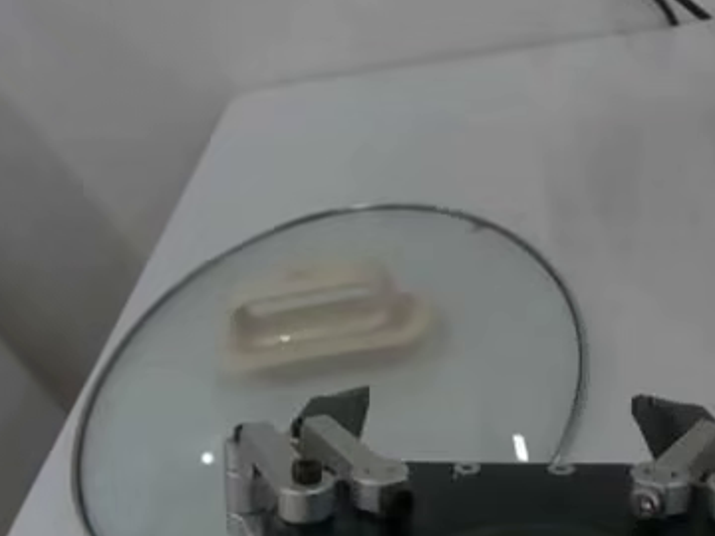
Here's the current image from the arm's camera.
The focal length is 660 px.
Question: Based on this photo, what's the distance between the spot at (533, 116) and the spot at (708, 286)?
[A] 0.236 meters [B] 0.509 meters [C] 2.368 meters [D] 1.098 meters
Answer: [A] 0.236 meters

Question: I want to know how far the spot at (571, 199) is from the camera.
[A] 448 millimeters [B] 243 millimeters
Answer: [A] 448 millimeters

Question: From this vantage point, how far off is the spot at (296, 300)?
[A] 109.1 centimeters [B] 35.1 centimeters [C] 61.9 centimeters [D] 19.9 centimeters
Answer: [B] 35.1 centimeters

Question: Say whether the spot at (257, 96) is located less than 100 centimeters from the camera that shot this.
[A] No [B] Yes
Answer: [B] Yes

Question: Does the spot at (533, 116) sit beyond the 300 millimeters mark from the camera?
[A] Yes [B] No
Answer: [A] Yes

